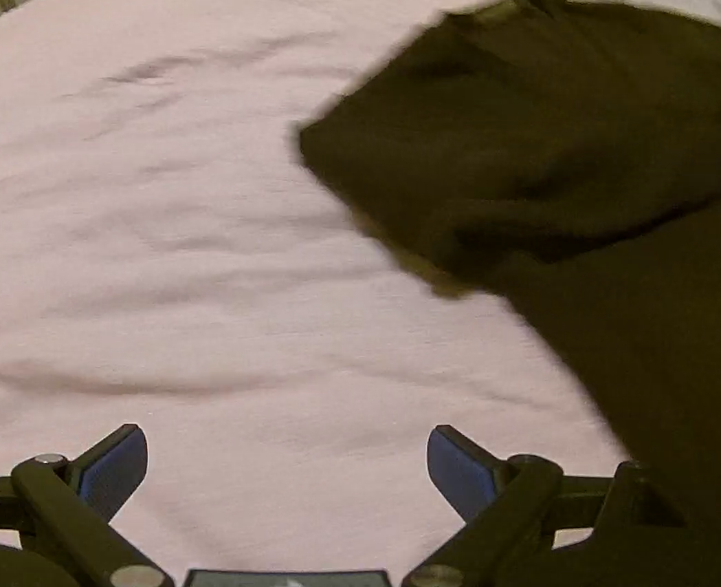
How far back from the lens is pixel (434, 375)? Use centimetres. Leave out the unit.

28.8

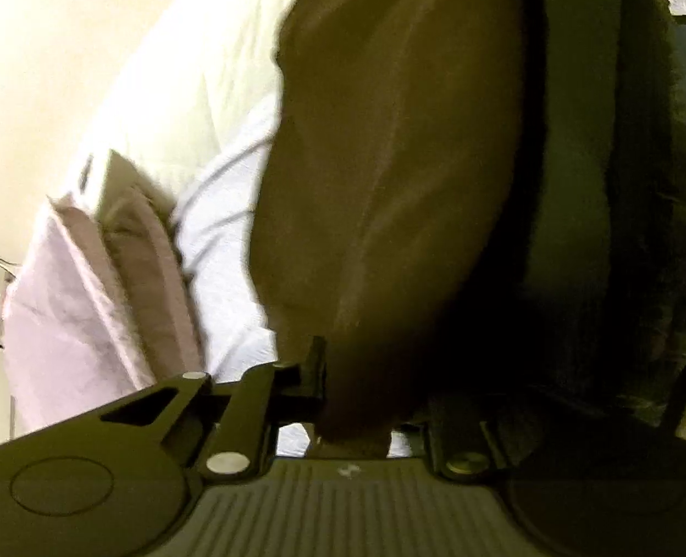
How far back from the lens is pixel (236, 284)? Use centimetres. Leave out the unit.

52.1

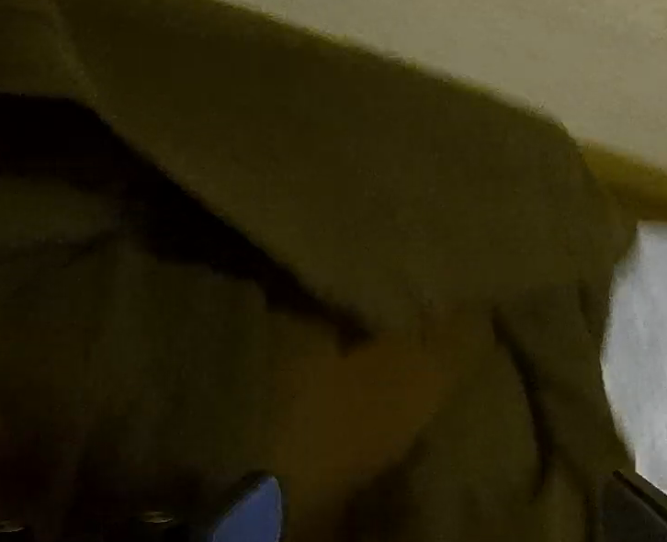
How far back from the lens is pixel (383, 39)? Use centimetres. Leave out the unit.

119.2

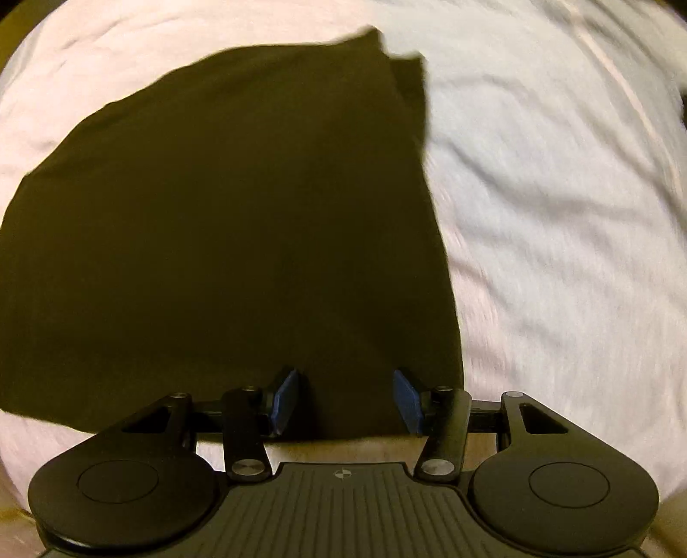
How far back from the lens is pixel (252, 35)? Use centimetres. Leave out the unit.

24.2

